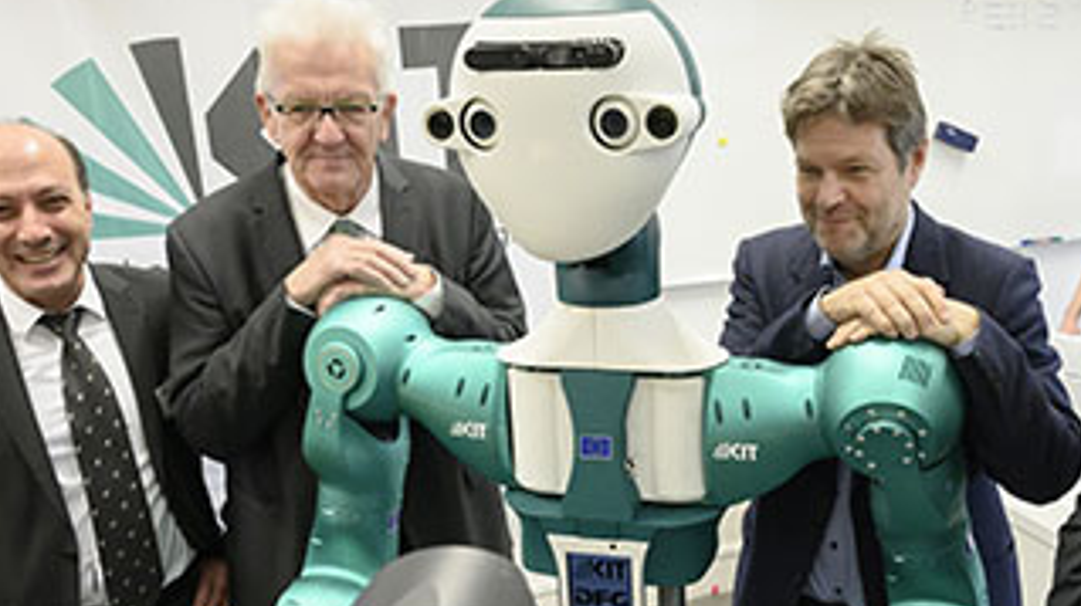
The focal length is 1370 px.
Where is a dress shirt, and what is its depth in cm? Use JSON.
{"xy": [838, 519], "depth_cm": 150.6}
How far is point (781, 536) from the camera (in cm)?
150.2
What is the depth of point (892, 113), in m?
1.422
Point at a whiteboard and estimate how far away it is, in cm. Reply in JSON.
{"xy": [964, 42], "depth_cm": 326.0}
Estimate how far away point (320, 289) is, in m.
1.369
